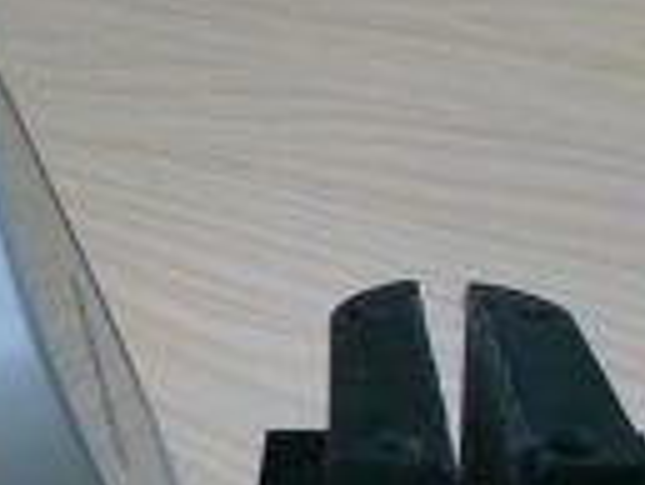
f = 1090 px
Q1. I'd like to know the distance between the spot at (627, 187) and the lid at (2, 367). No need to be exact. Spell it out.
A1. Eleven inches

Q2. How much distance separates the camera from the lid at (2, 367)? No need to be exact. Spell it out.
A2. Four inches

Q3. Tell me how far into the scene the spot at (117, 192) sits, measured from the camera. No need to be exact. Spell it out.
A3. Sixteen inches

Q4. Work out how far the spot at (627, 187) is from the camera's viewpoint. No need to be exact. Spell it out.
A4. Thirteen inches

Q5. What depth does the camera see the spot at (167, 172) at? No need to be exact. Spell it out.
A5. Sixteen inches

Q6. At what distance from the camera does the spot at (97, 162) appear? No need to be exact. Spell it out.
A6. Sixteen inches

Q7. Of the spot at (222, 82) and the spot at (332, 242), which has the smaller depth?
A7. The spot at (332, 242)

